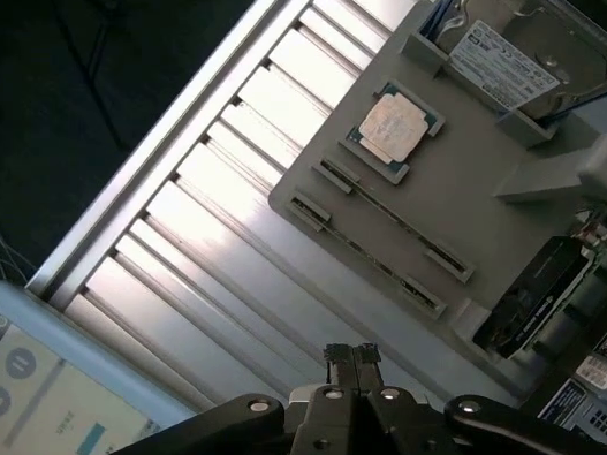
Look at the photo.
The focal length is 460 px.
Prompt: At what distance from the camera does the dark expansion card at 533,300 appear?
Response: 291 mm

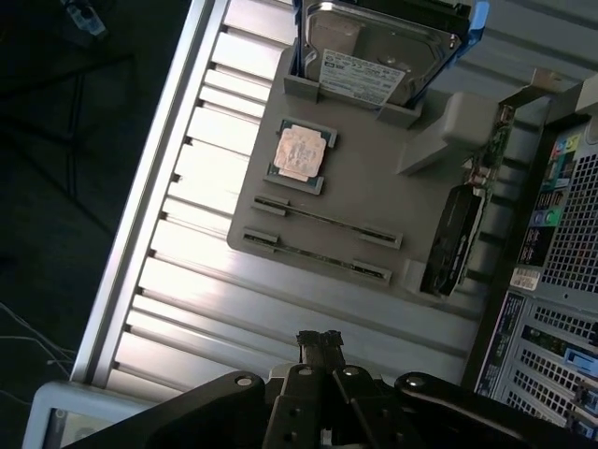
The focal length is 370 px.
Prompt: At what distance from the camera does the surface at 569,184 appear?
Response: 315 mm

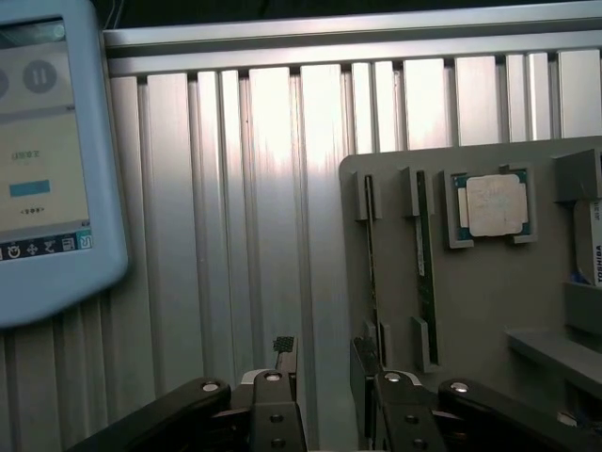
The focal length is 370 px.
Prompt: At what distance from the camera does the surface at 172,234 appear?
Response: 289 mm

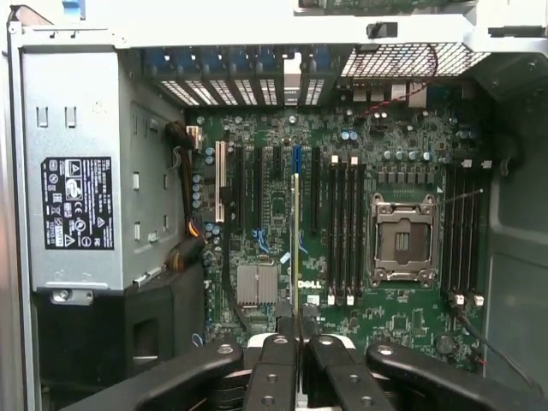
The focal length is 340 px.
Prompt: At what distance from the camera does the power supply at 78,170 appear?
Response: 231 mm

